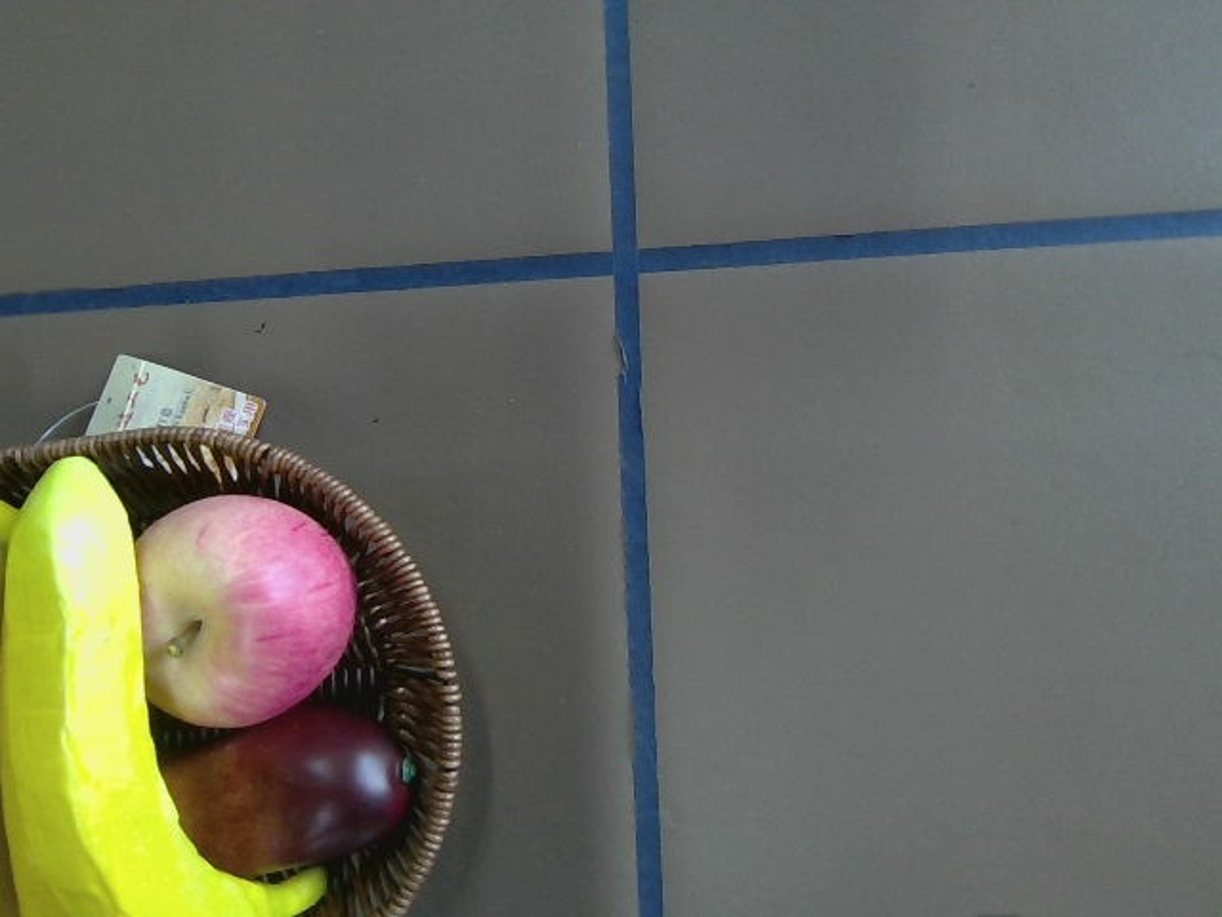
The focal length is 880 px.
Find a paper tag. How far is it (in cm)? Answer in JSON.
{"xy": [178, 405], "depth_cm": 38.0}
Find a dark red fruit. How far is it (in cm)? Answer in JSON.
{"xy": [289, 805], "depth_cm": 31.6}
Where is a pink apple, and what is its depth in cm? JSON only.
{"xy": [239, 608], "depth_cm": 29.6}
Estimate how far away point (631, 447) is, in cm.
36.7
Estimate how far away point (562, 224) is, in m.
0.37
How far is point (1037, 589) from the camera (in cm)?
35.0
